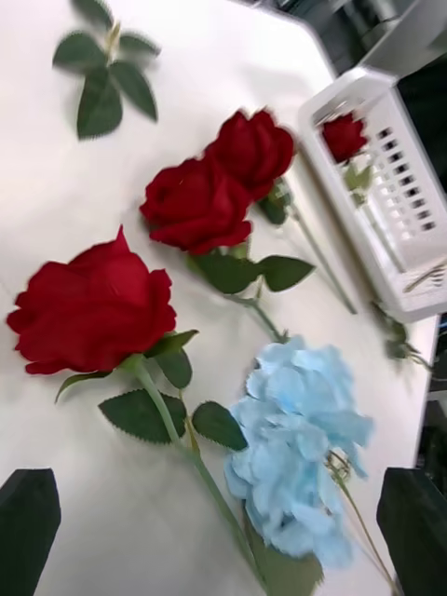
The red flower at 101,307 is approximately 2 inches in width.
